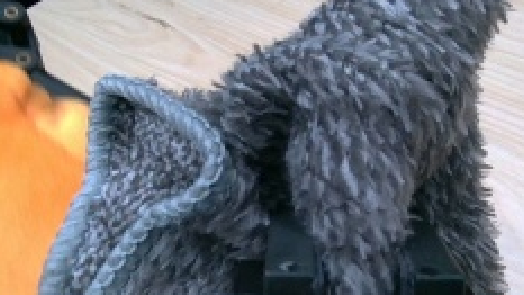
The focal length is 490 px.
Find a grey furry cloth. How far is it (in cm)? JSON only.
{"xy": [331, 131], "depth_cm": 8.1}
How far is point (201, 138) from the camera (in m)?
0.089
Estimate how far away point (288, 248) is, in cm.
7.9
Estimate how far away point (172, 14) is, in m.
0.425
